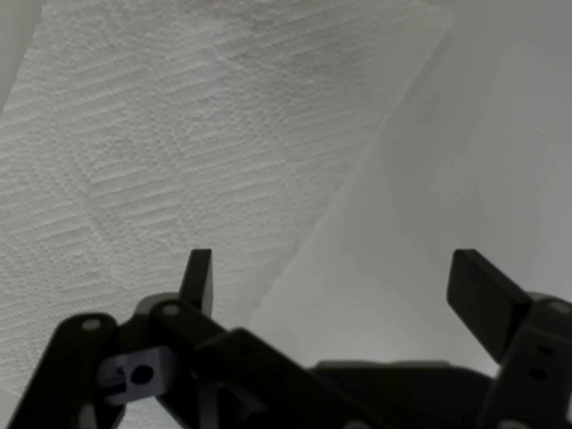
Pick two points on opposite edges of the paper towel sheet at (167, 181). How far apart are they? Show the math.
Actual size ≈ 15.8 cm
Endpoints: (2, 116), (306, 236)
Size in the image = sqrt((306 - 2)^2 + (236 - 116)^2) = 327 px
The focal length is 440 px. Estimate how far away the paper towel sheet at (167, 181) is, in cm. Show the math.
Distance = focal length * actual size / size in the image = 440 * 15.8 / 327 = 21.3 cm
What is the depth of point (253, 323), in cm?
23.0
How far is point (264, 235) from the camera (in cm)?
21.6
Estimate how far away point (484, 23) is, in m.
0.179
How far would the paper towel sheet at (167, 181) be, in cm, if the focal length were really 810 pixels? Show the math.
Distance = focal length * actual size / size in the image = 810 * 15.8 / 327 = 39.1 cm
